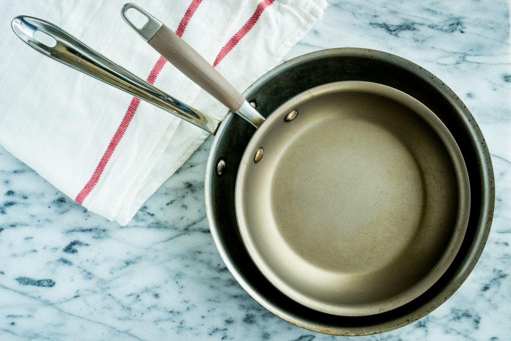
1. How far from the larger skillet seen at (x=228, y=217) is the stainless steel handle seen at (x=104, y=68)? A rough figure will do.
184 millimetres.
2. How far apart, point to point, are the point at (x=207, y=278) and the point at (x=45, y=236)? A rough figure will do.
176 millimetres.
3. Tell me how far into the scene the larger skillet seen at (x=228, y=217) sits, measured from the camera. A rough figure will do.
551 millimetres.
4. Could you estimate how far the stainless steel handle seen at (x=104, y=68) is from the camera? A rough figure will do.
480 millimetres.
